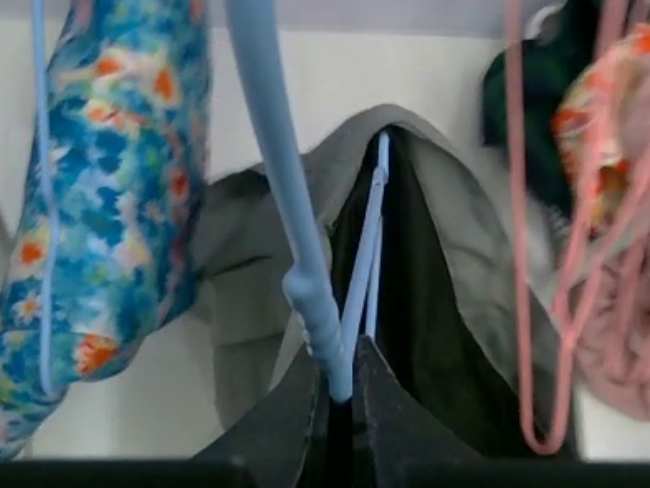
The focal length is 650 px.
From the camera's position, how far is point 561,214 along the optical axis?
0.67 metres

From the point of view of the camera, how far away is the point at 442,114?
0.80m

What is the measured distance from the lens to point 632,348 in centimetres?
65.3

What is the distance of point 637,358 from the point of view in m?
0.66

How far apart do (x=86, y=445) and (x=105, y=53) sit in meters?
0.36

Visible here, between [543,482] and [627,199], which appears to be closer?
[543,482]

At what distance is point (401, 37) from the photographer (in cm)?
84.4

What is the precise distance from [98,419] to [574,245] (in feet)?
1.51

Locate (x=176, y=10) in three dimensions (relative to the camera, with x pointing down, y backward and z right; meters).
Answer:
(-0.124, -0.347, -0.078)

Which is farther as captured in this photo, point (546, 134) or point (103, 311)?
point (546, 134)

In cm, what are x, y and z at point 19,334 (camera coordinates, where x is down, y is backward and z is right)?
(4.3, -30.6, -14.3)

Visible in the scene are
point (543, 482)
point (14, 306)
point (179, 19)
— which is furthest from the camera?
point (179, 19)

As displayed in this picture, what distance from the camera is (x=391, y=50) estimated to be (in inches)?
32.66

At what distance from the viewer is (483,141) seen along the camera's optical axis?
2.315 feet

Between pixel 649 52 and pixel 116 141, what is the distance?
574mm

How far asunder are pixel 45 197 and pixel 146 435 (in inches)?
12.77

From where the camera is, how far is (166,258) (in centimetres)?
34.3

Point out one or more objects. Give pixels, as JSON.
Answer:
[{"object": "blue hanger", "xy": [262, 53]}]
